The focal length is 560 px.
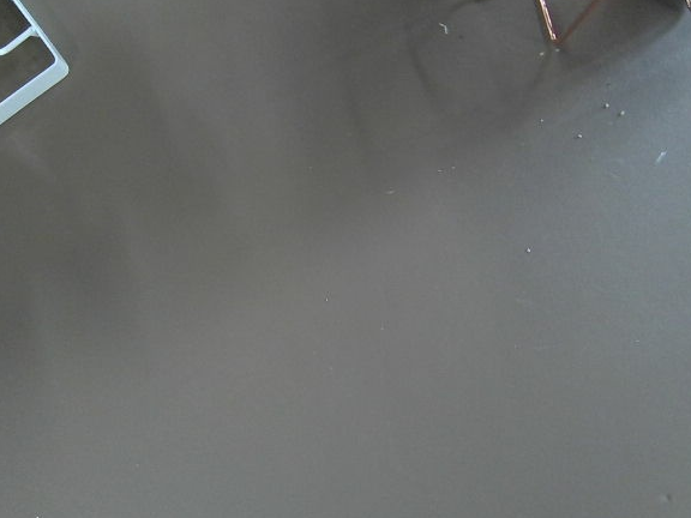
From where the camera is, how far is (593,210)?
33.1 centimetres

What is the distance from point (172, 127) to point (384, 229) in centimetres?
14.0

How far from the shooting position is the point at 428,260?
326 mm

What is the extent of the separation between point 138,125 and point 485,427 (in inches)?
10.54

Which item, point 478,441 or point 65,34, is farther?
point 65,34

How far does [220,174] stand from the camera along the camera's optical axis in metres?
0.33

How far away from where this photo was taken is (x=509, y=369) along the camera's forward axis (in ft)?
1.05

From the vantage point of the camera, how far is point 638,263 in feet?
1.08

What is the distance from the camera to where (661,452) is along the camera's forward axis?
1.043 ft

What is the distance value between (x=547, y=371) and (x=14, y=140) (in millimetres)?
340

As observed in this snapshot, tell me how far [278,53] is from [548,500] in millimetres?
303

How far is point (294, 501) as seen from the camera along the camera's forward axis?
310 millimetres

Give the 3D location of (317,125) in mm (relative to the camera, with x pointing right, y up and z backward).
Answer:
(-17, 80, -333)

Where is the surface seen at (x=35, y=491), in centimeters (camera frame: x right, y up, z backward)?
(-17.5, -13.1, -31.1)

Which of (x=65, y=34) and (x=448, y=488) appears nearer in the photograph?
(x=448, y=488)

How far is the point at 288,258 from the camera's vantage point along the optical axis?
32.5 cm

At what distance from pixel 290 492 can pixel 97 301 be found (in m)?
0.15

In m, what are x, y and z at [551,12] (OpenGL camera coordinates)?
(0.126, 0.151, -0.343)

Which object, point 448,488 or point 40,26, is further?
point 40,26

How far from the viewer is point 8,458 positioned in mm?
312

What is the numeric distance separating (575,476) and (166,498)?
231mm
